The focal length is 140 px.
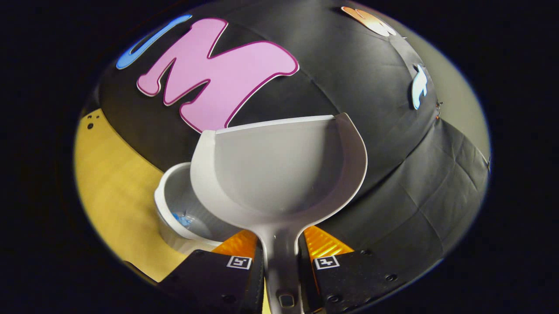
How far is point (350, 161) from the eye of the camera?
0.499 feet

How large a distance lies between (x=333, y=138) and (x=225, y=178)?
15.0cm

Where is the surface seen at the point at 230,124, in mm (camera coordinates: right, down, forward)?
(-115, -94, 302)

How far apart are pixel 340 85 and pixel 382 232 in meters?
0.657

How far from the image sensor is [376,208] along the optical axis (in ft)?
1.462

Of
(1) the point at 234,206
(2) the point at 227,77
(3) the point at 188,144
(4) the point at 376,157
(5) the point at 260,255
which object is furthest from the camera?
(4) the point at 376,157

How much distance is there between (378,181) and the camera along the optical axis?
0.465 meters

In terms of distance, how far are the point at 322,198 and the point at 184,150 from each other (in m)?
0.370

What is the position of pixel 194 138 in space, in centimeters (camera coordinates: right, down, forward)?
(-22.1, -6.4, 30.8)

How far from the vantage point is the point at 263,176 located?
0.165 m

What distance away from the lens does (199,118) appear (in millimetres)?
278

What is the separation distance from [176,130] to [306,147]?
1.093 feet

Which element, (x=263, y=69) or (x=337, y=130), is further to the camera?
(x=263, y=69)

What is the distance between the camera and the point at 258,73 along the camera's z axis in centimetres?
23.6

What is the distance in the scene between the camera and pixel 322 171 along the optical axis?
0.160 m

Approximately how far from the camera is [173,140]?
0.979ft
